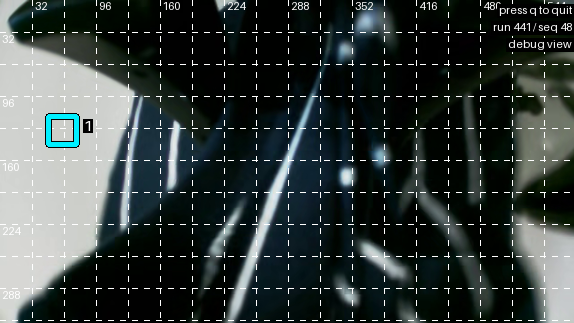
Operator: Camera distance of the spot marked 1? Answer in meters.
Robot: ~0.222m
